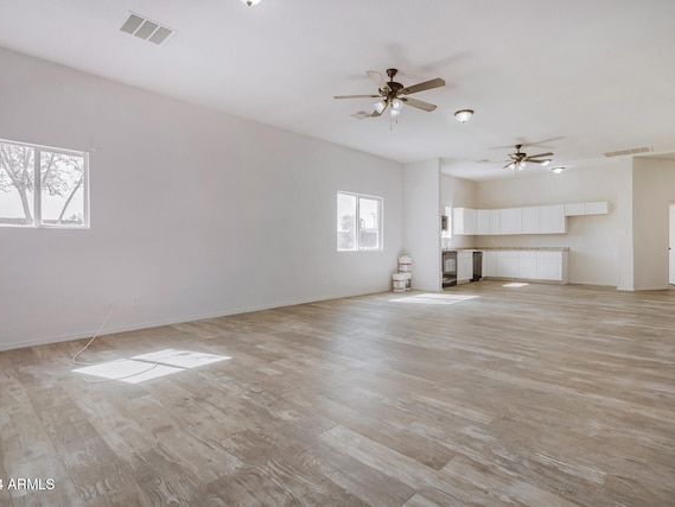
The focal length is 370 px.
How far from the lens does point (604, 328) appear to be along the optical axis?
4558 mm

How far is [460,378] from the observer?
9.57 ft

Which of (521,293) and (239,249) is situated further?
(521,293)

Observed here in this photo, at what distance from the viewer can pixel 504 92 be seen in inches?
182

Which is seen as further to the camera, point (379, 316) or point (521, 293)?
point (521, 293)

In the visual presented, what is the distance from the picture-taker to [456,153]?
7.82 meters

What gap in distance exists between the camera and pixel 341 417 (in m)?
2.29

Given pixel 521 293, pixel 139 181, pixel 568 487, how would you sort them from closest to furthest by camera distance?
pixel 568 487 → pixel 139 181 → pixel 521 293

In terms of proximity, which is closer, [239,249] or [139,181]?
[139,181]

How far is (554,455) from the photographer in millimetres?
1824

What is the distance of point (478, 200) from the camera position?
11.5 m

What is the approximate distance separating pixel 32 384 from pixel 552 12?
5.20m

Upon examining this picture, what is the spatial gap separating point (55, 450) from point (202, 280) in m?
3.51

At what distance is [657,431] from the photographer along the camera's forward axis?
2026mm

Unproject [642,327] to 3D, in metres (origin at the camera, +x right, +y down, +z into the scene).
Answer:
(3.95, 0.95, 4.59)

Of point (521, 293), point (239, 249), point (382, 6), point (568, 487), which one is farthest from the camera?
point (521, 293)

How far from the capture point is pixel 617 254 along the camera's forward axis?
895cm

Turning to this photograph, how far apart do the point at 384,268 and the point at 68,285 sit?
590 cm

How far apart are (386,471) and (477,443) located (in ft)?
1.88

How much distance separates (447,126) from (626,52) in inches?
104

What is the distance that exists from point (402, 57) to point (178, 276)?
13.1ft

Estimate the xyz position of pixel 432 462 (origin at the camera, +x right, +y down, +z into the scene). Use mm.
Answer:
(470, 1030, 1786)

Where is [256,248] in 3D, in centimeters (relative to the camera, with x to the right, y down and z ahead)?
(-131, -8, 603)
